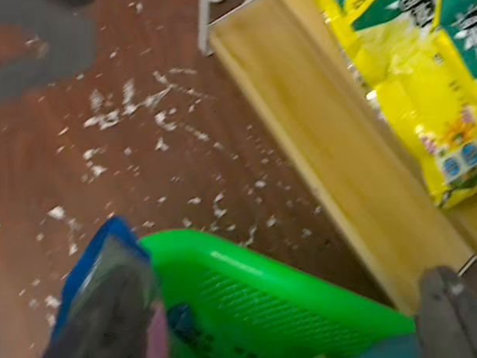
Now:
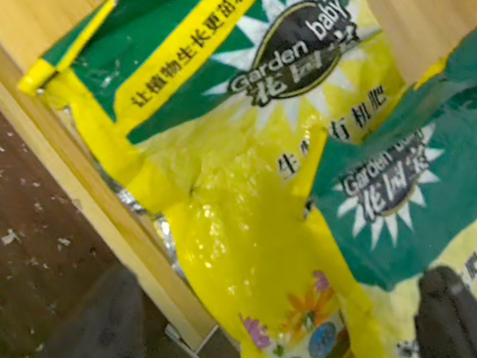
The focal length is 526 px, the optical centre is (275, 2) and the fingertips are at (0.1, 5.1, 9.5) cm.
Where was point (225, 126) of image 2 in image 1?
[402, 36]
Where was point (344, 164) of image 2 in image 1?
[455, 10]
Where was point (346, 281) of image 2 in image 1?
[469, 82]
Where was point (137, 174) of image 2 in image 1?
[357, 52]
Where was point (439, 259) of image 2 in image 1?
out of view
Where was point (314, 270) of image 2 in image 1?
[459, 108]
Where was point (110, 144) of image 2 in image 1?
[342, 30]
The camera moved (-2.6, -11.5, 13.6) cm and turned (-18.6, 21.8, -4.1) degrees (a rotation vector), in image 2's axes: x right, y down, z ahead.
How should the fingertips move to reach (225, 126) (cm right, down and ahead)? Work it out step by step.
Match in image 1: (402, 36)
Lens distortion: small
Without the rotation = (402, 36) rotated by (18.6, -21.8, 4.1) degrees = (202, -137)
Disparity in y = -137 - 126 = -263 px
Pixels from centre = -137 - 2 = -139 px
Depth = (focal length * move down - pixels from centre * move ahead) / disparity = (526 * (-11.5) - (-139) * 13.6) / (-263) = (-6049 - (-1890.4)) / (-263) = -4158.6 / (-263) = 15.8 cm
Right of the camera ≈ -1.5 cm
Down from the camera ≈ 3.5 cm
From the fingertips = (right, down, depth) - fingertips = (-1.5, 3.5, 15.8) - (0.1, 5.1, 9.5) = (-1.6, -1.6, 6.3) cm
Between the fingers? no
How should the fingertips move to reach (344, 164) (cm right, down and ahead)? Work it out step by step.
Match in image 1: (455, 10)
Lens distortion: small
Without the rotation = (455, 10) rotated by (18.6, -21.8, 4.1) degrees = (255, -158)
Disparity in y = -158 - 164 = -322 px
Pixels from centre = -158 - 2 = -160 px
Depth = (focal length * move down - pixels from centre * move ahead) / disparity = (526 * (-11.5) - (-160) * 13.6) / (-322) = (-6049 - (-2176)) / (-322) = -3873 / (-322) = 12.0 cm
Right of the camera ≈ 1.6 cm
Down from the camera ≈ 3.4 cm
From the fingertips = (right, down, depth) - fingertips = (1.6, 3.4, 12.0) - (0.1, 5.1, 9.5) = (1.5, -1.7, 2.5) cm
Between the fingers? no
